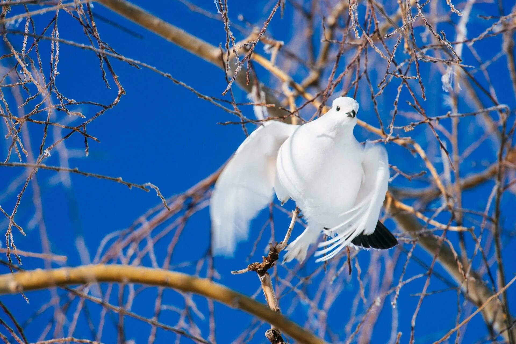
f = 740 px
the white ptarmigan @ (309,182) span across:
26.0 cm
